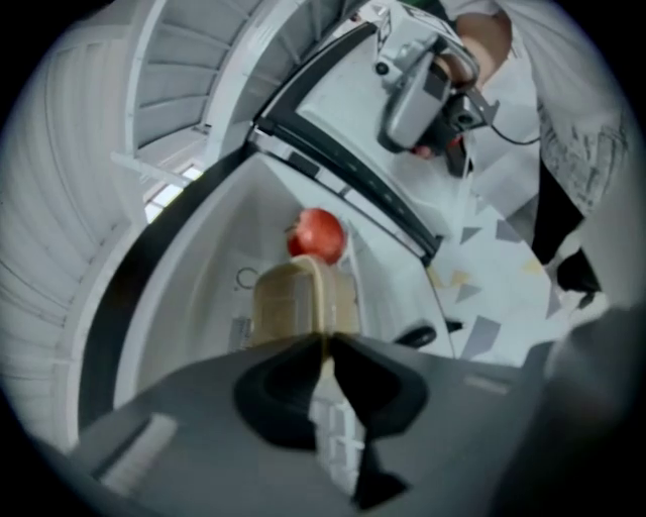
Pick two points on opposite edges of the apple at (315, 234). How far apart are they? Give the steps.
Physical span ≈ 7.1 cm
Edges: (292, 229), (346, 241)
Span in pixels = √((346 − 292)² + (241 − 229)²) = 55 px
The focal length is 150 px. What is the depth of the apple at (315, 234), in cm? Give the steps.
Depth = focal length × physical span ÷ span in pixels = 150 × 7.1 ÷ 55 = 19.4 cm
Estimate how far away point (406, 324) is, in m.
0.32
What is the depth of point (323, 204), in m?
0.23
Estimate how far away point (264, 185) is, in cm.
19.3
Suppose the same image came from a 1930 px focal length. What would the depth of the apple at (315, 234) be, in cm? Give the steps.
Depth = focal length × physical span ÷ span in pixels = 1930 × 7.1 ÷ 55 = 249.1 cm
